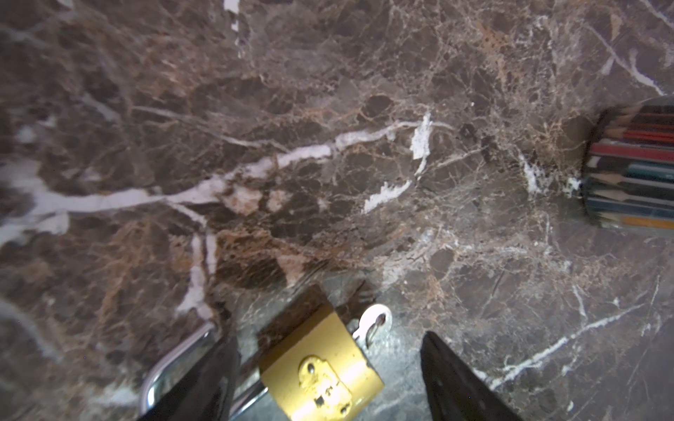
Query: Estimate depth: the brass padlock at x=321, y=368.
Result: 10.0cm.
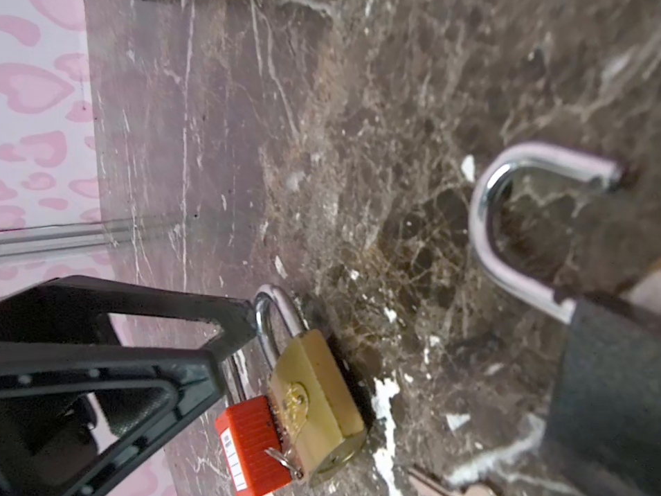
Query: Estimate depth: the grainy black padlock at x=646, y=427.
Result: 5.5cm.
